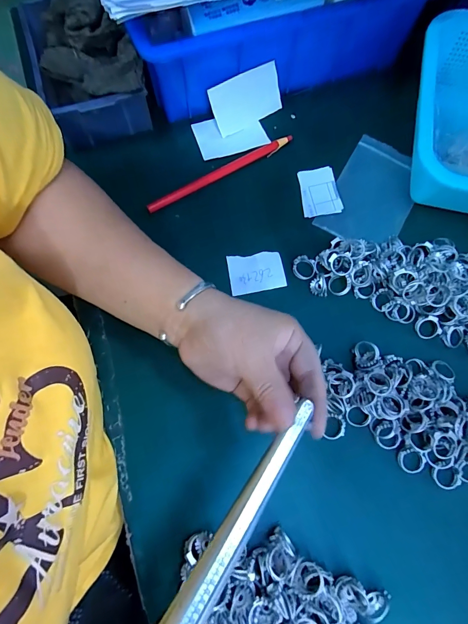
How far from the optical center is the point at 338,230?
0.340 metres

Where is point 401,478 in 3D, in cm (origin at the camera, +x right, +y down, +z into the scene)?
(14.2, 14.1, 28.8)

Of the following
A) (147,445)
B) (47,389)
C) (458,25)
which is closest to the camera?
(47,389)

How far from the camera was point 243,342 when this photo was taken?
0.217m

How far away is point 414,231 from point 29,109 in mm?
337

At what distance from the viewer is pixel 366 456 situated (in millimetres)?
291

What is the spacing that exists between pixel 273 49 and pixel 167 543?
0.440 metres

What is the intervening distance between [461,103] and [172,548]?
1.591 feet

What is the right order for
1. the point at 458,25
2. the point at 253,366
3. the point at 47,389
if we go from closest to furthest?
the point at 47,389
the point at 253,366
the point at 458,25

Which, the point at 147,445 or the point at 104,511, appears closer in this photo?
the point at 104,511

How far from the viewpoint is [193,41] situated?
0.292 m

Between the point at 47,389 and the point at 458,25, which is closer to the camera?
the point at 47,389

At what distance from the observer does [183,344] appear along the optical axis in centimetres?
24.5

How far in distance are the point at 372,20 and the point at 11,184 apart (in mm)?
357

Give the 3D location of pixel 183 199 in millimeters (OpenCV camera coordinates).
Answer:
(-51, -114, 344)

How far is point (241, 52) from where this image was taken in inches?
12.35

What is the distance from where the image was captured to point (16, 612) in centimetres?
15.9

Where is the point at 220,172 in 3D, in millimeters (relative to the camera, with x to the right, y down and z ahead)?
(-14, -142, 348)

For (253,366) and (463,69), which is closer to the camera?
(253,366)

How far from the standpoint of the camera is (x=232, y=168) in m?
0.352

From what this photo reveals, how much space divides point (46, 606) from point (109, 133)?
0.377 meters

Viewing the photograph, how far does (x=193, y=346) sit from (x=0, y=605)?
0.158m

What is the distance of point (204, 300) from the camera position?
0.782 feet
